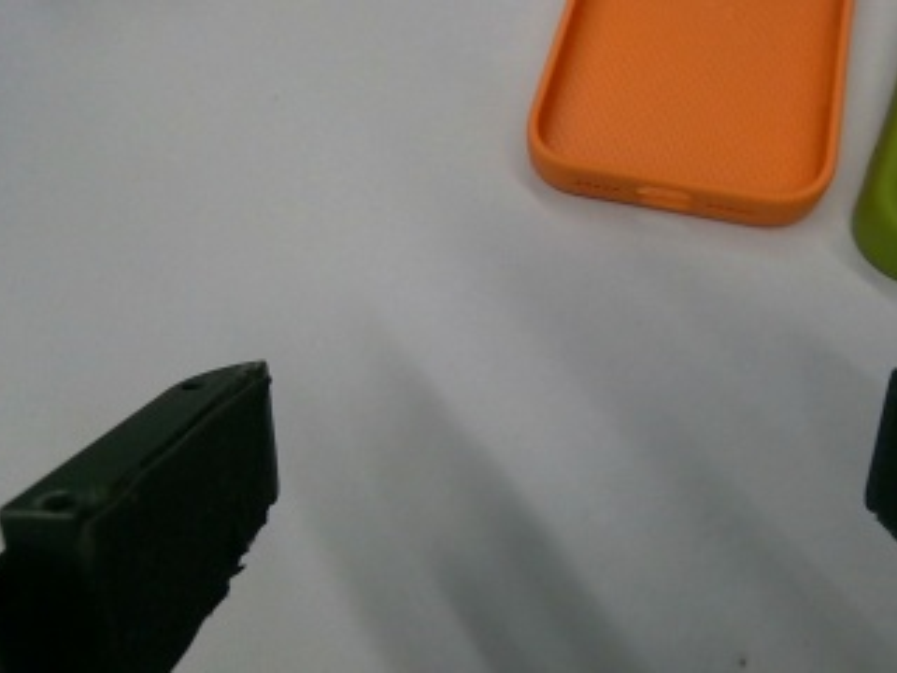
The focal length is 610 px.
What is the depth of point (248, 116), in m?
0.184
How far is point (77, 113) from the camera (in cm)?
19.4
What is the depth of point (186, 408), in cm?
7.3
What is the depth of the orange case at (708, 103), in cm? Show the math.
Actual size ≈ 7.6 cm
Endpoints: (540, 86), (839, 117)
Size in the image = √((839 - 540)² + (117 - 86)²) = 301 px
Distance from the camera = focal length × actual size / size in the image = 610 × 7.6 / 301 = 15.4 cm
